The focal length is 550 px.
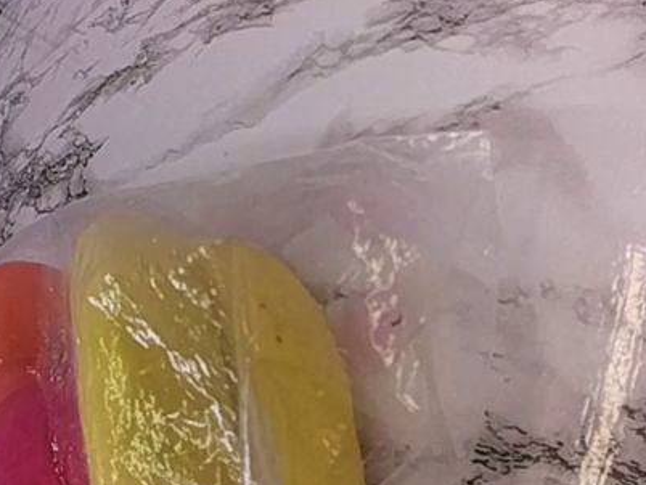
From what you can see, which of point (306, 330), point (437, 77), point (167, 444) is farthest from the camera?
point (437, 77)

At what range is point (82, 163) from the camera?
0.30m

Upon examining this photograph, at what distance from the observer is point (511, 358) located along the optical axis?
13.4 cm

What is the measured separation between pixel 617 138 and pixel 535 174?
26mm

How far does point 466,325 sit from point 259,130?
0.12m

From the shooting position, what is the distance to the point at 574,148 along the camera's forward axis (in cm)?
14.4

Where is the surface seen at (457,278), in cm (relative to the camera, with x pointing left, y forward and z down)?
(-3.7, 15.0, 1.0)

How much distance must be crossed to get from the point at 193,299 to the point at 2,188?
349mm

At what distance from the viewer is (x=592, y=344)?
0.12 meters

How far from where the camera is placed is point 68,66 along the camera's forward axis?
384mm

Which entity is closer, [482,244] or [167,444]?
[167,444]

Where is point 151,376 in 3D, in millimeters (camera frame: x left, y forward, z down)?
(32, 98, 25)

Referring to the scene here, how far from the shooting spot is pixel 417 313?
149mm

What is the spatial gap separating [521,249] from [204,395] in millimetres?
91

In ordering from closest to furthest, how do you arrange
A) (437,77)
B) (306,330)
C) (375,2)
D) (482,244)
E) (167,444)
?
(167,444)
(306,330)
(482,244)
(437,77)
(375,2)

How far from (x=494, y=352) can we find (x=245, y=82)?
0.530 ft

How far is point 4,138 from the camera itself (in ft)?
1.36

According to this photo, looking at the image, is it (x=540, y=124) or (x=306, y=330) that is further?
(x=540, y=124)

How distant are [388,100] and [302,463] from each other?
0.418 feet

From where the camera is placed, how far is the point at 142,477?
0.293ft

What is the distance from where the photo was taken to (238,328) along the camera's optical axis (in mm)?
110

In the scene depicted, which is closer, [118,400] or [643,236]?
[118,400]

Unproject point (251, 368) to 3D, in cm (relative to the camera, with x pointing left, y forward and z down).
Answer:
(1.4, 10.7, 2.5)
